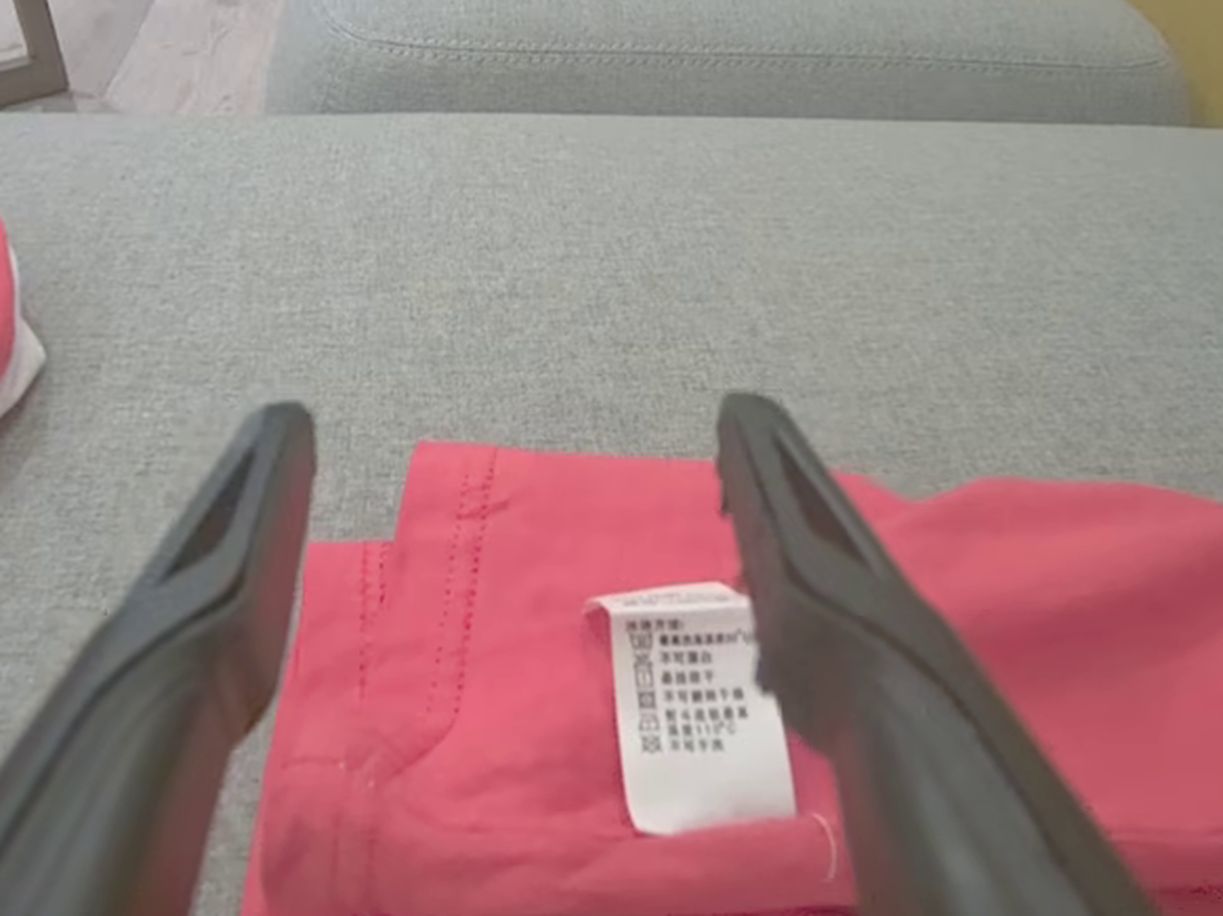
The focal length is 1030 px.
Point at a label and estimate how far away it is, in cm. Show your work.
Pixel: (700, 704)
Endpoints: (675, 586), (715, 826)
Span in pixels = sqrt((715 - 675)^2 + (826 - 586)^2) = 243 px
Actual span ≈ 3.6 cm
Distance = focal length * actual span / span in pixels = 1030 * 3.6 / 243 = 15.3 cm
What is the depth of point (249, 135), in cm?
39.7
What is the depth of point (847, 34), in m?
0.586
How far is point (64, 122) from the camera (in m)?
0.400
